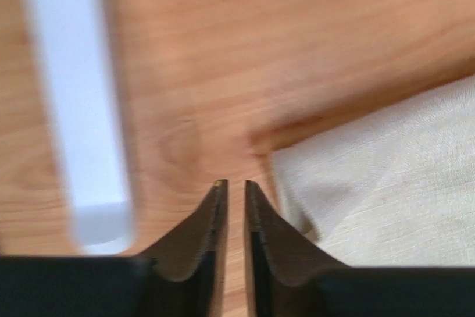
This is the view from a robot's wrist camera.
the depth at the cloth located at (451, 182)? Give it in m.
0.235 m
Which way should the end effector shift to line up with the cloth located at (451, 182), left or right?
Right
